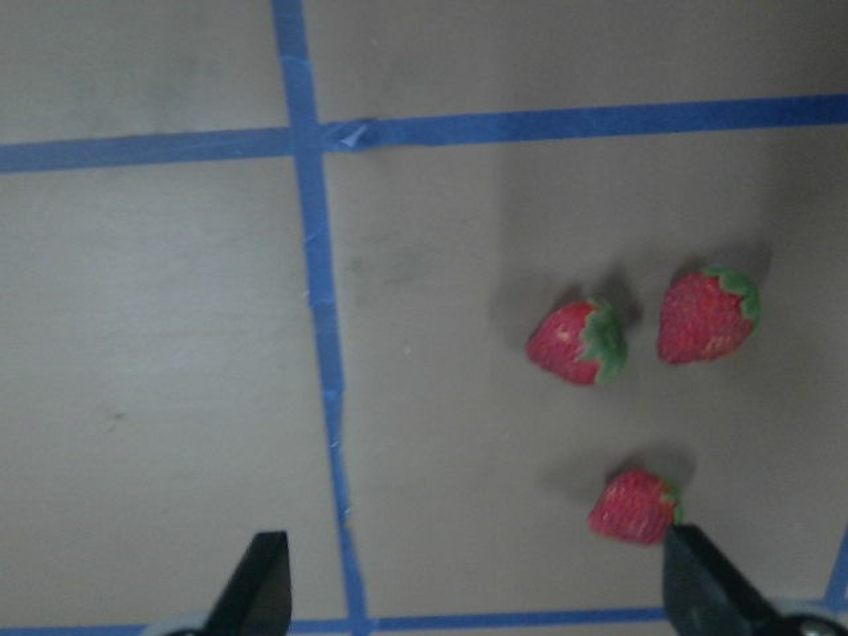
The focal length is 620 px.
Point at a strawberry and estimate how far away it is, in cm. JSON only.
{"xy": [710, 305], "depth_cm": 20.9}
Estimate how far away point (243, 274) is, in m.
0.232
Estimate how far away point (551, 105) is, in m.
0.207
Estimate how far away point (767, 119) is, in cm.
20.9
